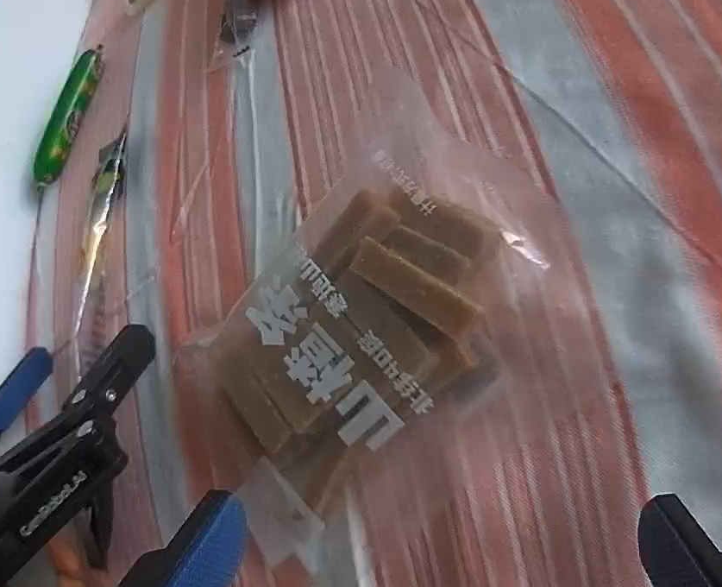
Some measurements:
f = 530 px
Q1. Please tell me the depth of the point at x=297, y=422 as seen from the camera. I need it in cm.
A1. 15.5 cm

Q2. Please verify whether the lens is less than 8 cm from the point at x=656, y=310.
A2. no

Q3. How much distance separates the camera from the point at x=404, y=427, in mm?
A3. 152 mm

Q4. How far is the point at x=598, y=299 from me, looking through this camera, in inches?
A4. 5.1 in

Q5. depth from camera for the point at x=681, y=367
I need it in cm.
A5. 11.5 cm

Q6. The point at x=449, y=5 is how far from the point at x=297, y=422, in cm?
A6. 15.7 cm

